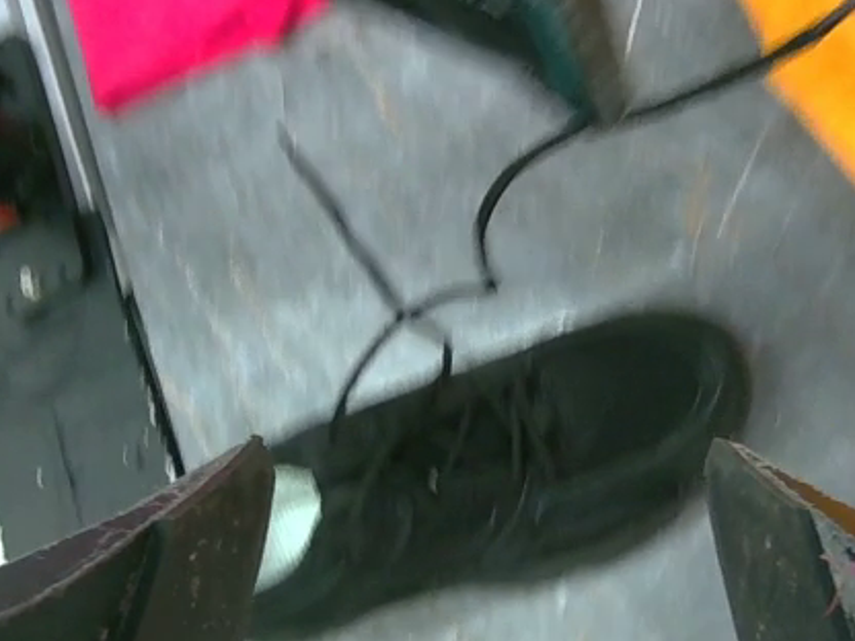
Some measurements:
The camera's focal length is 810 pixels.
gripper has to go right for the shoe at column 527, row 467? Yes.
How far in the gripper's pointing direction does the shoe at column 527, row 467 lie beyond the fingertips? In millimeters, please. 85 mm.
